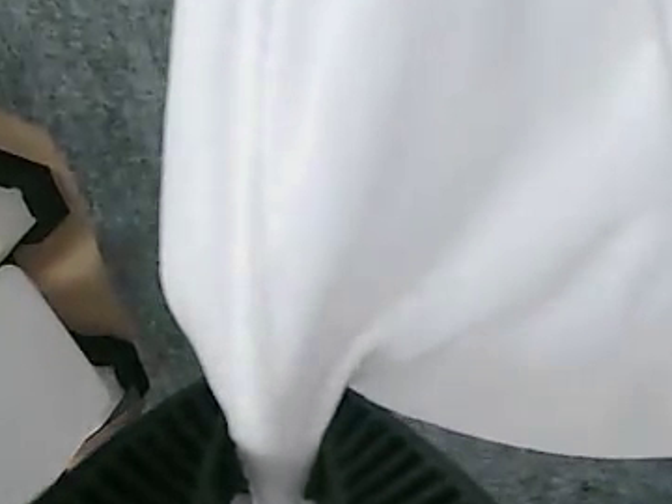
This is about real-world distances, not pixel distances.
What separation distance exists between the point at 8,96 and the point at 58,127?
1.3 cm

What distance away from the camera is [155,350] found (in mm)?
220

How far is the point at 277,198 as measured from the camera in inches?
5.07

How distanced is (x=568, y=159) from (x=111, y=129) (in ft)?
0.328

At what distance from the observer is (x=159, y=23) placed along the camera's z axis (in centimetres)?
17.0

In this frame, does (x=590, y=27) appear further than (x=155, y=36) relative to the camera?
No

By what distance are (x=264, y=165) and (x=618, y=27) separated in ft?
0.209

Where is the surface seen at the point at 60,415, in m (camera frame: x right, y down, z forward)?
(-0.065, 0.039, 0.199)

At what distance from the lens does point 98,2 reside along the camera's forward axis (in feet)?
0.564

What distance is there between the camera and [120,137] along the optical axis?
0.188 m

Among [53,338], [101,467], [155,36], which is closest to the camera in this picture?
[101,467]

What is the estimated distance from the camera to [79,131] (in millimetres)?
191

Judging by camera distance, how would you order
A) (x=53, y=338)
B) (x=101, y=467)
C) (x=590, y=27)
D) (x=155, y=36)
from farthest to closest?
(x=53, y=338) > (x=155, y=36) > (x=590, y=27) > (x=101, y=467)

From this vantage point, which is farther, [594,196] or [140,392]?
[140,392]

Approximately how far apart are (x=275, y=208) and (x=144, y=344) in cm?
10.5

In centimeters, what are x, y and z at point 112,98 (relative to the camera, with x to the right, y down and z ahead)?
(-4.9, -3.4, 18.3)

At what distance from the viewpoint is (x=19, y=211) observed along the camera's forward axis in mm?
203

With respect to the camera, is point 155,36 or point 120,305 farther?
point 120,305

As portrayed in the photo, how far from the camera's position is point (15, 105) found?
19.2cm

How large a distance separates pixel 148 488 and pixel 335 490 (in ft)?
0.074

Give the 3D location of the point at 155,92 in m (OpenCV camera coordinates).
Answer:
(-0.038, -0.034, 0.179)

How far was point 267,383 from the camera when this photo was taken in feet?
0.406

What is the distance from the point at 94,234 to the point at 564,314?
0.373 feet
